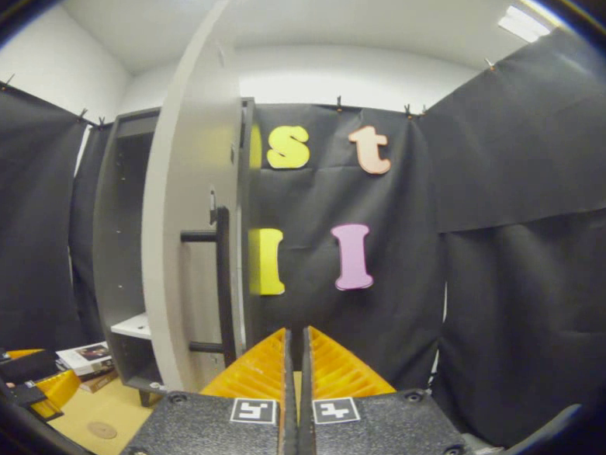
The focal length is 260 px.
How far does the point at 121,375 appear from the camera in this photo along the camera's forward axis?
412mm

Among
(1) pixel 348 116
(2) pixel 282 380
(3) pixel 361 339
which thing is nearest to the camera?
(2) pixel 282 380

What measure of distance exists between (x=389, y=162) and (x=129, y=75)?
214.3cm

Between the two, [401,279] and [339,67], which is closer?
[401,279]

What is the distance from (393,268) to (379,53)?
65.10 inches

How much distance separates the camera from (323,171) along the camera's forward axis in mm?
1120

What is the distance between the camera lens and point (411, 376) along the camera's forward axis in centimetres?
96.9

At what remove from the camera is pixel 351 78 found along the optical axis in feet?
4.057

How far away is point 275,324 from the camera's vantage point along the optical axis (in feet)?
3.148

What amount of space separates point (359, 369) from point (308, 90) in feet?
4.772

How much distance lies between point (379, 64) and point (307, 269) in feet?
5.122

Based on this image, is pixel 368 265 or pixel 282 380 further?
pixel 368 265

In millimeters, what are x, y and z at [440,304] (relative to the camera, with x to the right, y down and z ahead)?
(670, 418, 1022)

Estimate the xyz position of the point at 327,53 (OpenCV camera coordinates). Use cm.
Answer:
(18.1, -132.6, 127.6)

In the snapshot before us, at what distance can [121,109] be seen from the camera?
1.252 meters

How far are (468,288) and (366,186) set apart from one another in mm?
724

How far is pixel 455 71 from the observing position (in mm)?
1338

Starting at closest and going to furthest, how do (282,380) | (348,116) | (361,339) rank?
(282,380), (361,339), (348,116)

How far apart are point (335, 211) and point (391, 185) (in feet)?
1.011

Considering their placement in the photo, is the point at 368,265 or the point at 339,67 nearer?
the point at 368,265

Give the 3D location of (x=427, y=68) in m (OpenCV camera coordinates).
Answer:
(0.929, -1.331, 1.306)

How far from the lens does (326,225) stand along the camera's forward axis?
42.03 inches

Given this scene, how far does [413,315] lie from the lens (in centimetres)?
101.2
